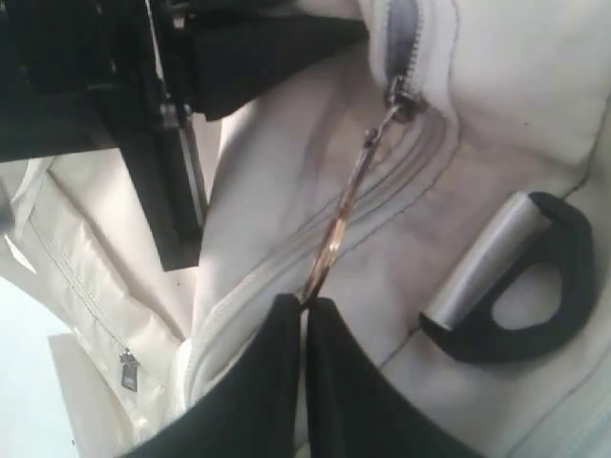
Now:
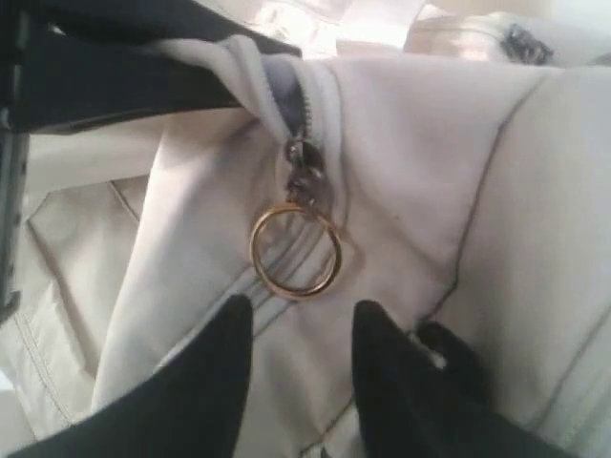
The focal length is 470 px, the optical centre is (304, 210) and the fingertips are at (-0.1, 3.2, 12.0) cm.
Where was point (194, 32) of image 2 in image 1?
out of view
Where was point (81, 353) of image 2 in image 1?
[123, 281]
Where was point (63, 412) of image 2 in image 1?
[117, 339]
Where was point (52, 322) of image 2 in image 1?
[90, 257]
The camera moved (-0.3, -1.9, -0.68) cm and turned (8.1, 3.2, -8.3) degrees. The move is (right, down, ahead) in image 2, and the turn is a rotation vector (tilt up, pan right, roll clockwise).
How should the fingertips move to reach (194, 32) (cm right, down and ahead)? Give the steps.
Match in image 1: out of view, so can't triangulate
Estimated depth ≈ 12.0 cm
Right of the camera = (x − centre x) × depth ÷ focal length = (194 − 304) × 12.0 ÷ 470 = -2.8 cm
Down from the camera = (y − centre y) × depth ÷ focal length = (32 − 210) × 12.0 ÷ 470 = -4.5 cm
From the fingertips = (right, down, depth) − fingertips = (-2.8, -4.5, 12.0) − (-0.1, 3.2, 12.0) = (-2.7, -7.7, 0.0) cm
If I closed now, would that point be between the fingertips? no
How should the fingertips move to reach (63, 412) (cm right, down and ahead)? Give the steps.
Match in image 1: (117, 339)
Lens distortion: small
Without the rotation = (117, 339) rotated by (-8.1, -3.2, 8.3) degrees = (53, 385)
Shift in y = 385 − 412 = -27 px
Pixels from centre = 385 − 210 = 175 px
Depth = (focal length × move down − pixels from centre × move ahead) ÷ shift = (470 × (-1.9) − 175 × (-0.68)) ÷ (-27) = (-893 − (-119)) ÷ (-27) = -774 ÷ (-27) = 28.7 cm
Right of the camera ≈ -14.5 cm
Down from the camera ≈ 12.2 cm
From the fingertips = (right, down, depth) − fingertips = (-14.5, 12.2, 28.7) − (-0.1, 3.2, 12.0) = (-14.4, 9.0, 16.7) cm
If I closed now, would that point be between the fingertips? no
